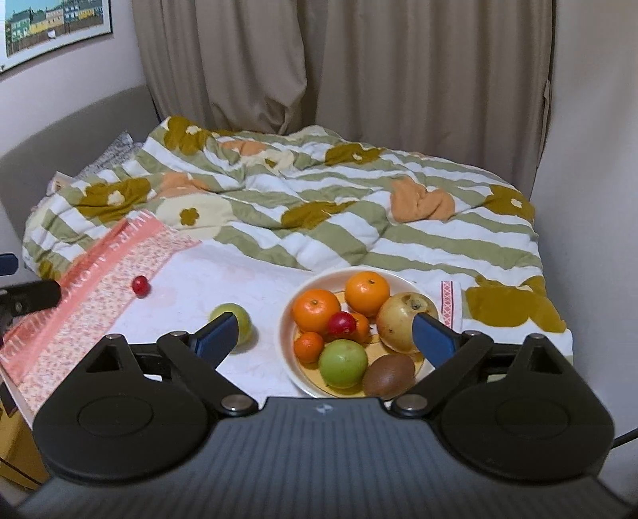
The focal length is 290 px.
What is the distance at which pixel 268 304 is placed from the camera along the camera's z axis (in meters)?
0.40

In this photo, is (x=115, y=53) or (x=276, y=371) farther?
(x=115, y=53)

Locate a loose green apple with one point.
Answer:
[243, 319]

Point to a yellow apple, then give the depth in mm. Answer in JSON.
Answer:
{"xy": [398, 319], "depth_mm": 305}

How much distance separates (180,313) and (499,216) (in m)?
0.92

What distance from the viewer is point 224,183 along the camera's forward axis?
1.03 meters

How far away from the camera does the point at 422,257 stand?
74.5 centimetres

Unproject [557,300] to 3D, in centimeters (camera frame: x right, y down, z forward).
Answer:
(77.9, 18.1, 74.8)

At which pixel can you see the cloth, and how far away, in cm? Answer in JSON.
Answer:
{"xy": [223, 279], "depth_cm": 44.2}

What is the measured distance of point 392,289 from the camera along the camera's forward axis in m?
0.39

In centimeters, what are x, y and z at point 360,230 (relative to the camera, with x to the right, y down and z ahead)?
(9.8, -3.9, 77.5)

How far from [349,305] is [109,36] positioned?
191.0 centimetres

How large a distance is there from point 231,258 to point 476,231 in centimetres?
67.7

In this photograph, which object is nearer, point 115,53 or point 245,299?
point 245,299

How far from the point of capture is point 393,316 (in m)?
0.31

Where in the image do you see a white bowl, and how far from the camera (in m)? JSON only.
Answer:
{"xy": [288, 319], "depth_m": 0.354}

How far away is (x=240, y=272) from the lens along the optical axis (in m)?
0.46

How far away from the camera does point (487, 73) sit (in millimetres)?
1009

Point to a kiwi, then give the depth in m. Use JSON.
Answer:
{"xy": [388, 375], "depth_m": 0.265}

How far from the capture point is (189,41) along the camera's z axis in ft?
3.94

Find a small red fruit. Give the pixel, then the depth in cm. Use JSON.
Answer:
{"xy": [341, 323], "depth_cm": 30.9}

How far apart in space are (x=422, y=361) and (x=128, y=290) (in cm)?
45.9

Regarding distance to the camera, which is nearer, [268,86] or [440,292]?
[440,292]
